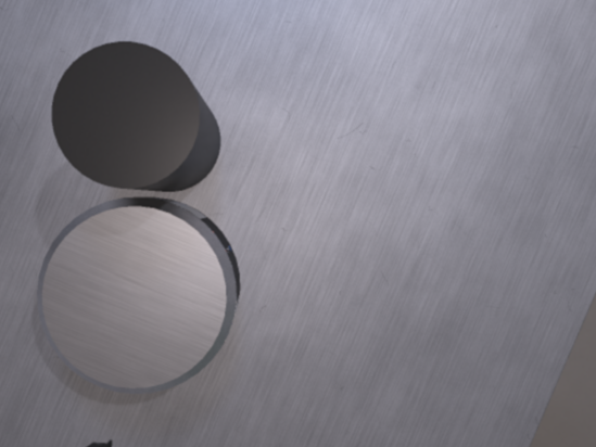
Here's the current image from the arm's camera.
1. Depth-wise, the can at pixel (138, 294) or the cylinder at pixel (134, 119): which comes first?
I'd say the cylinder.
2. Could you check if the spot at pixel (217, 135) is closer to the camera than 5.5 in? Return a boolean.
False
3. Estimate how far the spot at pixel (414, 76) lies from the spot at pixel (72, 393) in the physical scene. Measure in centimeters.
They're about 23.0 cm apart.
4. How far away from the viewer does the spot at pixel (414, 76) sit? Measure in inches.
9.5 in.
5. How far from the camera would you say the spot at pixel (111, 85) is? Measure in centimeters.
Estimated at 16.4 cm.
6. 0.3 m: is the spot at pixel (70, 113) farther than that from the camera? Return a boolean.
False
